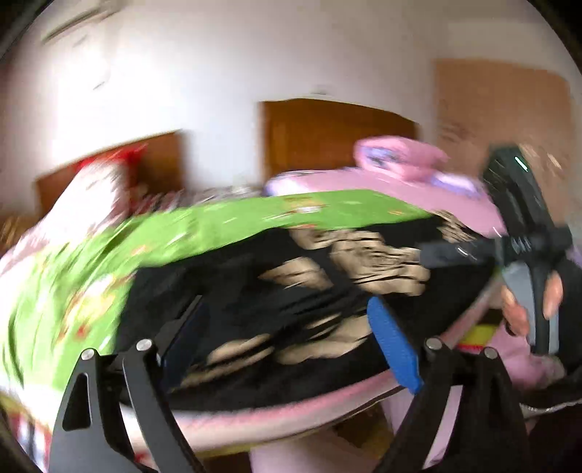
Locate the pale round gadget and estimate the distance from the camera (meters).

The camera can't see the pale round gadget from here.

